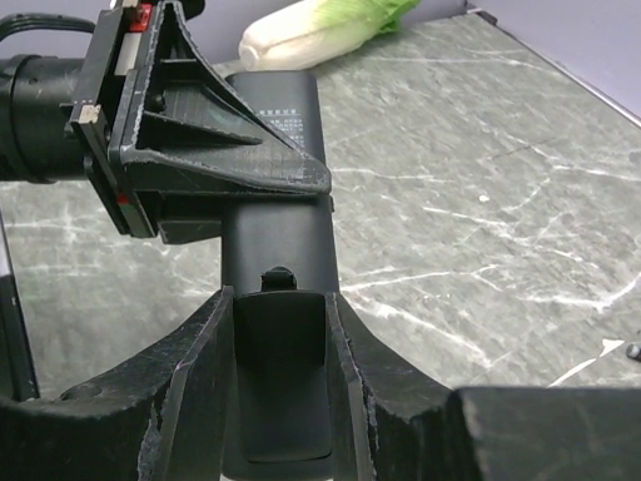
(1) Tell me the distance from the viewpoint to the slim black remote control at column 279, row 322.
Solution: It's about 14.4 cm away.
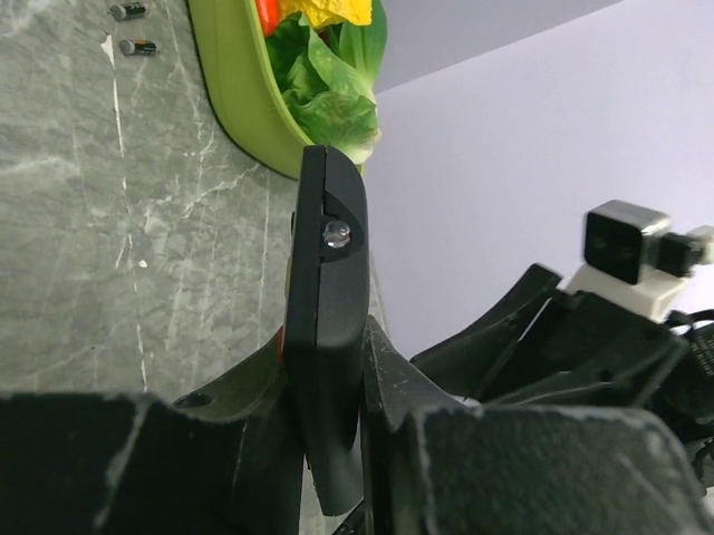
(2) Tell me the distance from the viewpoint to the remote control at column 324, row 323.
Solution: It's about 7.0 cm away.
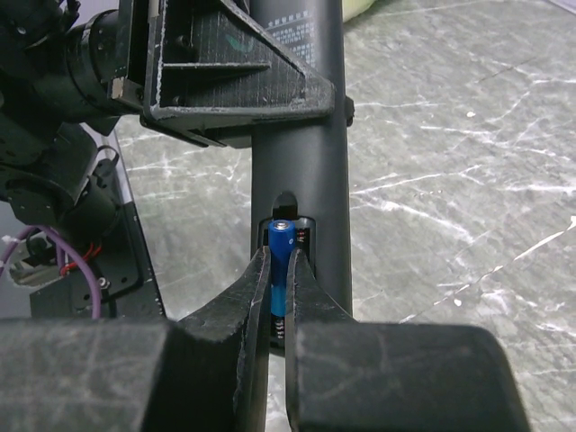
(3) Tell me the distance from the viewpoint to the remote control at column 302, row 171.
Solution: It's about 15.3 cm away.
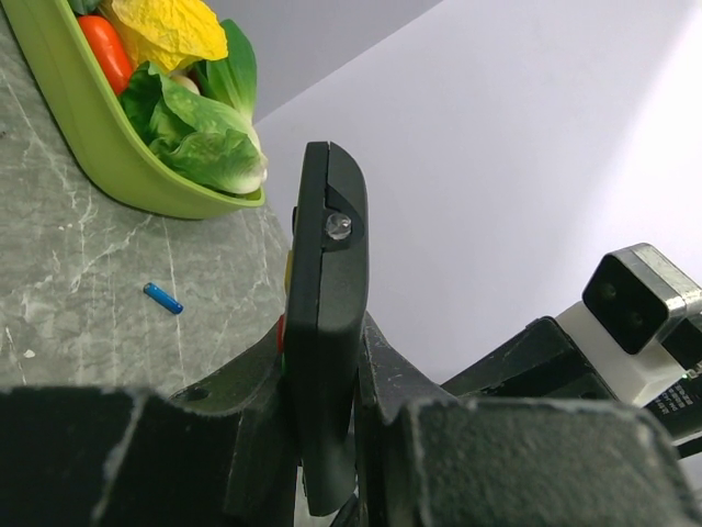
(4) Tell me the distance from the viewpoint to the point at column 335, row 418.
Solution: It's about 4.1 cm away.
